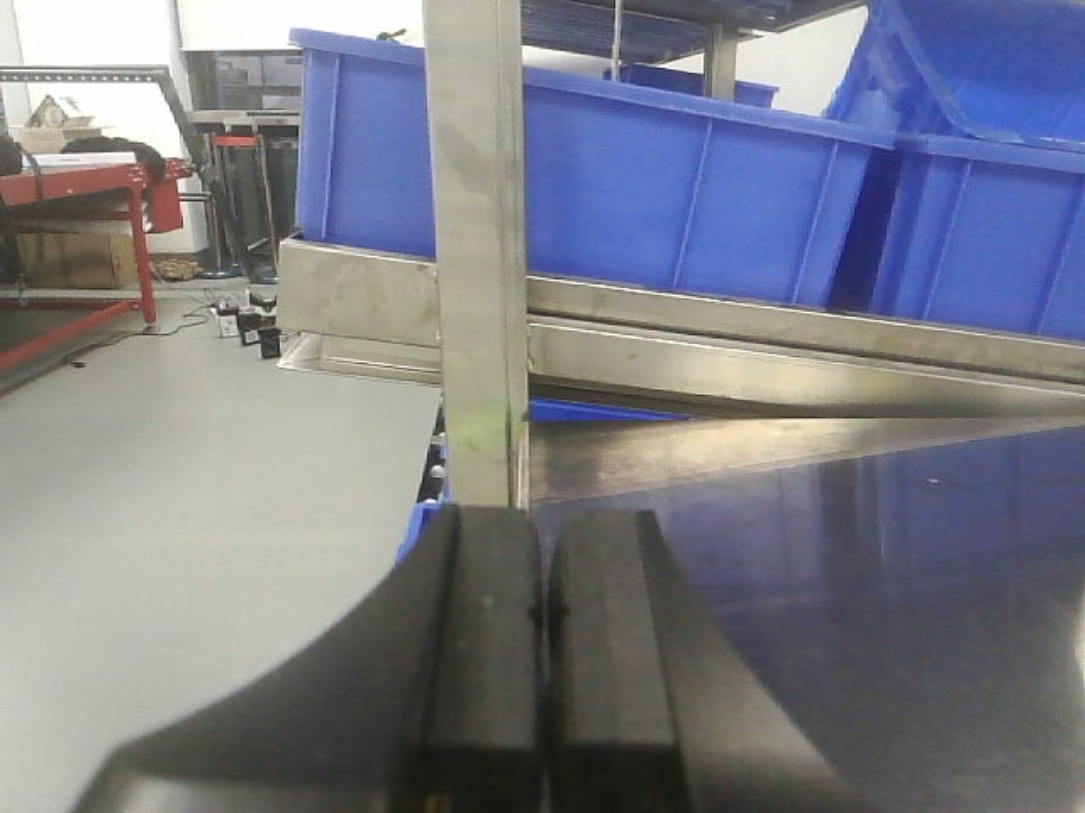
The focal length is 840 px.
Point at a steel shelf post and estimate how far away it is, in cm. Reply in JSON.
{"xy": [478, 254], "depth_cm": 58.0}
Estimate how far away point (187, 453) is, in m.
2.371
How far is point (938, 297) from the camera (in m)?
0.688
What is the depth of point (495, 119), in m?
0.553
